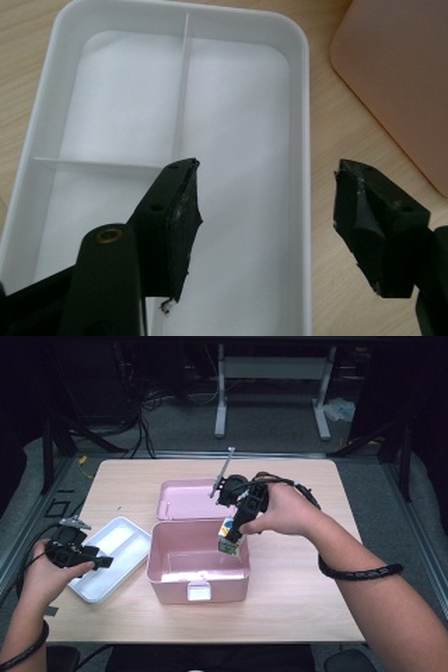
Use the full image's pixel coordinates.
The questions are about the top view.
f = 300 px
Question: Is the point at x=128, y=262 farther from the camera than the white divided tray seen at x=30, y=203?
Answer: no

Question: Is the point at x=190, y=315 farther from the camera than the point at x=227, y=65?
Answer: no

Question: Is the point at x=107, y=147 farther from the camera than the point at x=422, y=109?
Answer: yes

